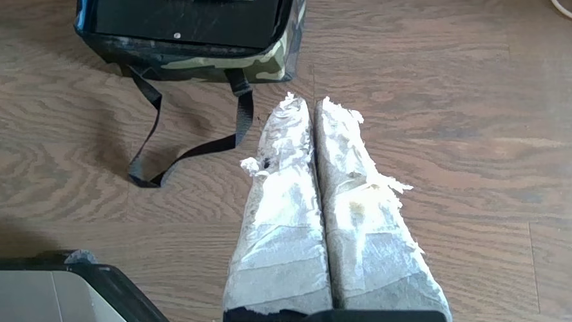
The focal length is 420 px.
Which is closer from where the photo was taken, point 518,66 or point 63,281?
point 63,281

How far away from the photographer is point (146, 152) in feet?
2.252

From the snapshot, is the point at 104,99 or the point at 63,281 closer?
the point at 63,281

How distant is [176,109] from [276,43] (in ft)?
0.806

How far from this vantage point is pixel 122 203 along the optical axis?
67.5 centimetres

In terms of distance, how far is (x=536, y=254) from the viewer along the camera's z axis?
0.637m

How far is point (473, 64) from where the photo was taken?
688 millimetres

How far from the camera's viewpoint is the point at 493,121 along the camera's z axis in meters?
0.671

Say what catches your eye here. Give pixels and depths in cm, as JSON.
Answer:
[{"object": "strap", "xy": [183, 153], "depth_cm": 68.1}]

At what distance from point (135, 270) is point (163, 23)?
38.2 centimetres

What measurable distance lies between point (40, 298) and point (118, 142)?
0.337m

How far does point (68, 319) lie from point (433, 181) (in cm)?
52.4

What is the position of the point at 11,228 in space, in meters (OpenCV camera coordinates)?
(-0.455, 0.112, 0.676)

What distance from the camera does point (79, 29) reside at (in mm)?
539

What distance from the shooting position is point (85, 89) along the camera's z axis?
2.325 ft

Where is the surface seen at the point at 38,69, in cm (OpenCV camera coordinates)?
(-44.4, -16.4, 71.9)

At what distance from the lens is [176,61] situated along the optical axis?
21.91 inches
